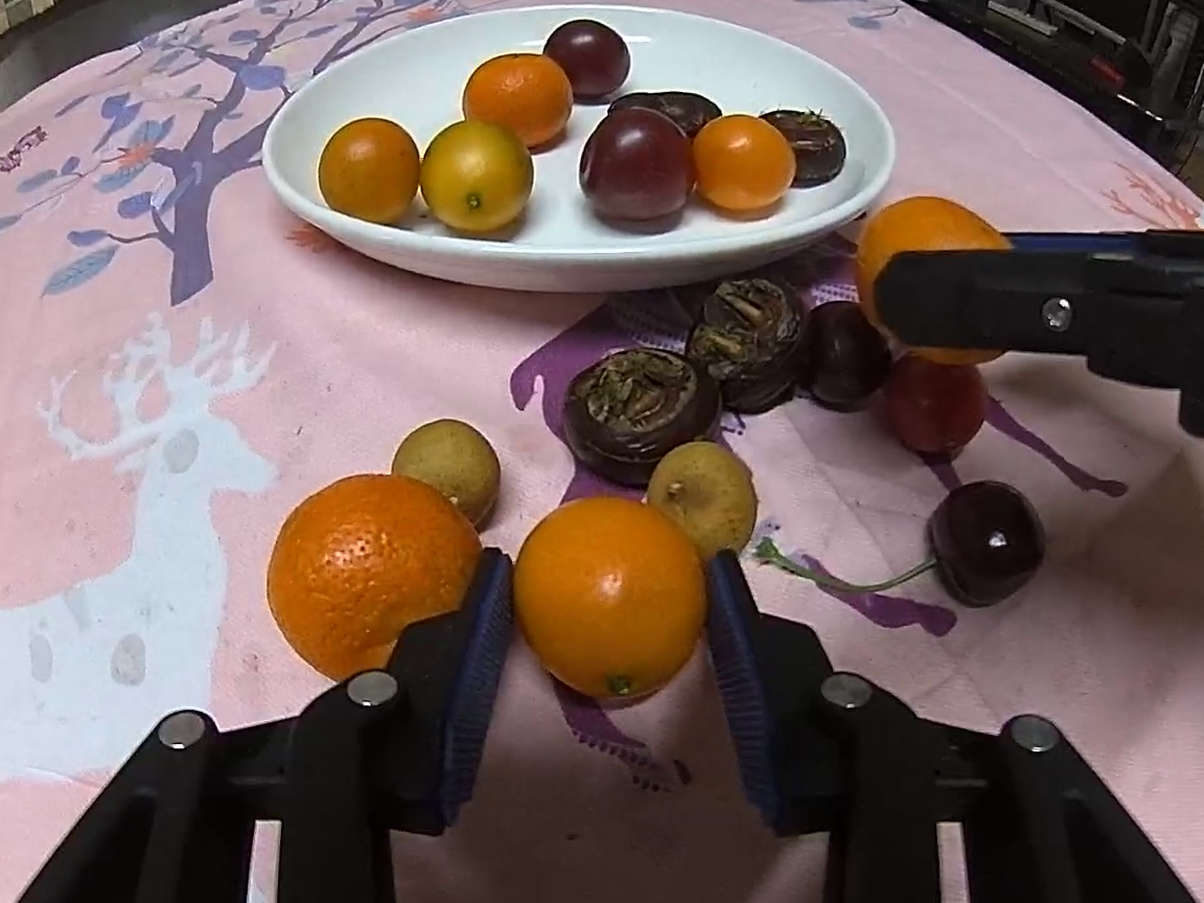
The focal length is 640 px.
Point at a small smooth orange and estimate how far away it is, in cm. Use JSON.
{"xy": [608, 595], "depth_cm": 10.5}
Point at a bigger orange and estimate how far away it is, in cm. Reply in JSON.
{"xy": [364, 569], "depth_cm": 10.4}
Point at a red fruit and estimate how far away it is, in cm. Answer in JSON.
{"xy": [935, 401], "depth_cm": 15.1}
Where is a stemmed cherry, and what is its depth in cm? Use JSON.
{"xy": [982, 530], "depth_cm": 12.7}
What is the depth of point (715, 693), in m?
0.124
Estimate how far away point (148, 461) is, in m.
0.158
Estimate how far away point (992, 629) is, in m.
0.130
